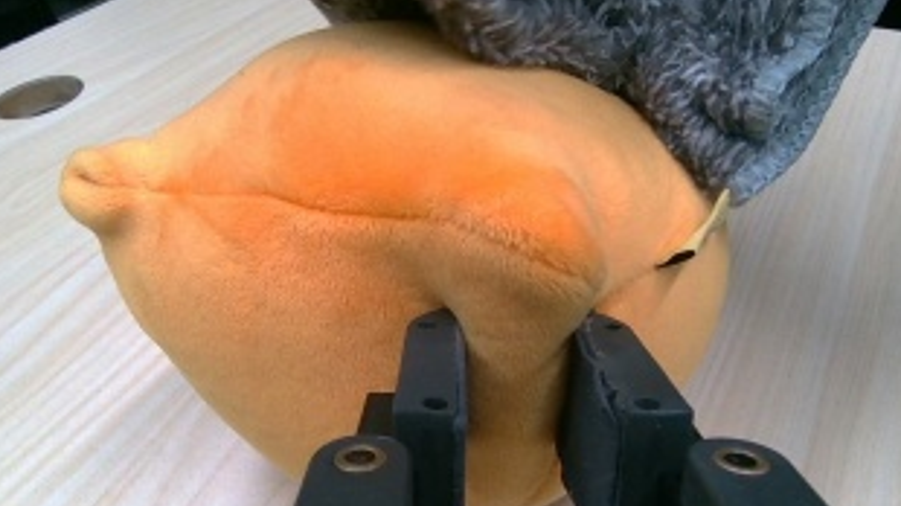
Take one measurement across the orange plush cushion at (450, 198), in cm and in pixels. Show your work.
Physical size ~ 9.7 cm
Endpoints: (225, 414), (576, 79)
Size in the image = sqrt((576 - 225)**2 + (414 - 79)**2) = 485 px
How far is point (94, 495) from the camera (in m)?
0.177
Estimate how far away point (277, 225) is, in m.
0.118
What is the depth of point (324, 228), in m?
0.113
